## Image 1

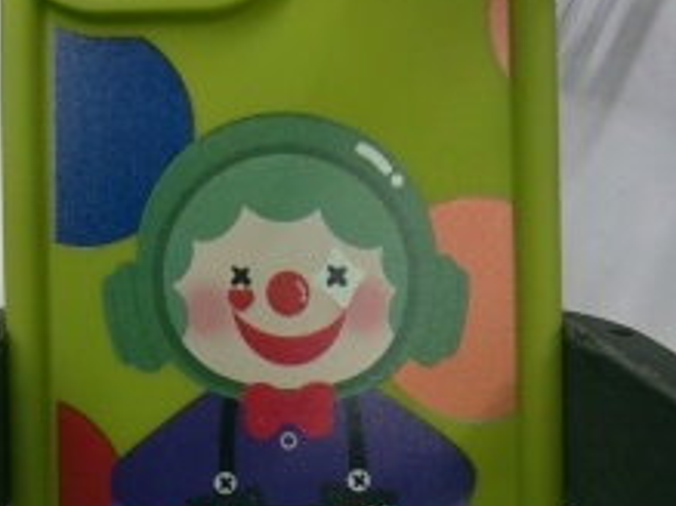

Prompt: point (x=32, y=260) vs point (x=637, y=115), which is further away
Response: point (x=637, y=115)

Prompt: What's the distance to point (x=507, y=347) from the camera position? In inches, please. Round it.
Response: 3

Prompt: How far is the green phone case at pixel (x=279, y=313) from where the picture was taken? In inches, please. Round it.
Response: 3

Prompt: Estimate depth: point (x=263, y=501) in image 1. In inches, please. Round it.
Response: 3

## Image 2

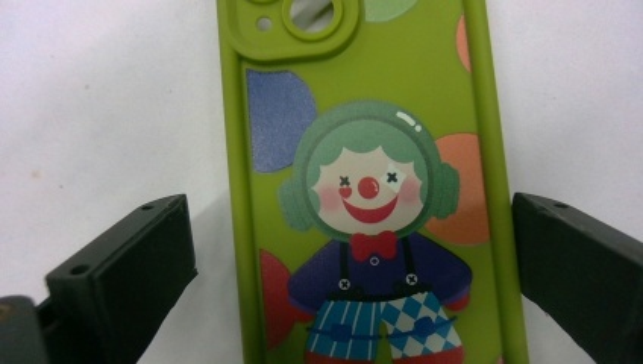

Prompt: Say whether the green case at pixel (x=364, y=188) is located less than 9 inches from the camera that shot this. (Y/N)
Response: Y

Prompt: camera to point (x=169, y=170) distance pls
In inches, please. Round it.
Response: 4

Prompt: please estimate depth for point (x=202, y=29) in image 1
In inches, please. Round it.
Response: 3

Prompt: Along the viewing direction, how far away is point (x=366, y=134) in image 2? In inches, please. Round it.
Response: 4

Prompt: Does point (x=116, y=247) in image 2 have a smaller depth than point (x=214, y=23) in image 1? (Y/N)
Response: Y

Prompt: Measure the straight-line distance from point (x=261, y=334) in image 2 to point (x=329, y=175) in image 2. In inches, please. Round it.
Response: 2

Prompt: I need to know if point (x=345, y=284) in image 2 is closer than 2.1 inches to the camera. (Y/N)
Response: N

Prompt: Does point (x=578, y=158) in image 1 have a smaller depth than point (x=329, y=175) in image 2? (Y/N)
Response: N

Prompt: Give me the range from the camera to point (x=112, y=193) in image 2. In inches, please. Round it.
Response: 4

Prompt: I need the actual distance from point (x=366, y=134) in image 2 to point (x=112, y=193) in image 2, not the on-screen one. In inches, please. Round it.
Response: 3

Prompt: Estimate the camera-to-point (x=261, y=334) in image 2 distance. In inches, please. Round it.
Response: 4

